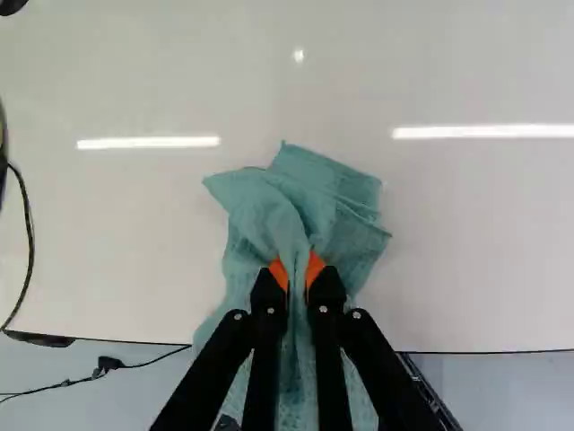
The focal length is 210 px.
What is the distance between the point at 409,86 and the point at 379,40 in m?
0.060

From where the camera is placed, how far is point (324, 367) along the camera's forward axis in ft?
0.315

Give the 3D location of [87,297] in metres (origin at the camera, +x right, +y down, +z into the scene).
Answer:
(-0.247, 0.086, 0.248)

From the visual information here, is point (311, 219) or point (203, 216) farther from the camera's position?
point (203, 216)

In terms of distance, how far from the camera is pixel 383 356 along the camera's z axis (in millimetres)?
100

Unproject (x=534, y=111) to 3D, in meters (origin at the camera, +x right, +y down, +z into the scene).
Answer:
(0.238, -0.113, 0.204)

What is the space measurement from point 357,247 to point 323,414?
0.126 meters

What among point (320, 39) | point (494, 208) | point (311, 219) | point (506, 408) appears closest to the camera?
point (311, 219)

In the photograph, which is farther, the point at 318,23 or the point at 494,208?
the point at 318,23

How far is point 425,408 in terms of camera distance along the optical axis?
3.18 inches

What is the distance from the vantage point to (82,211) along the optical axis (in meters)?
0.253

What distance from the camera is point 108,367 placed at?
1.078 metres

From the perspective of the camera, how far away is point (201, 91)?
24.3 cm

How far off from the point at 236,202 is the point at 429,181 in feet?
0.614

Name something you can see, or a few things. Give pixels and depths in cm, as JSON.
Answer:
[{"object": "green towel", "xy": [296, 192], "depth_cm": 16.4}]

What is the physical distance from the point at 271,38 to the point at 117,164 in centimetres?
23.0

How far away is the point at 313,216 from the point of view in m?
0.161

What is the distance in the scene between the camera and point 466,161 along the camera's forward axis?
210 mm
